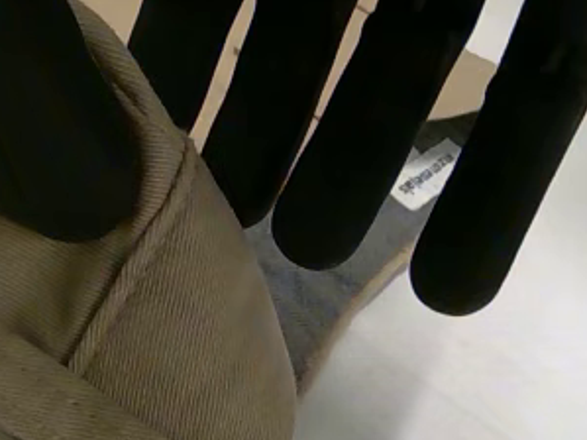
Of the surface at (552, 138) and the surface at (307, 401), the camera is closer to the surface at (552, 138).
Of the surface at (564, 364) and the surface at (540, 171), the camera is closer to the surface at (540, 171).
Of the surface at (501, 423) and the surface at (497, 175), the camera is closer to the surface at (497, 175).
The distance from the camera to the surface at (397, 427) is 20cm.
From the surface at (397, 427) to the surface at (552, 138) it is 10cm.
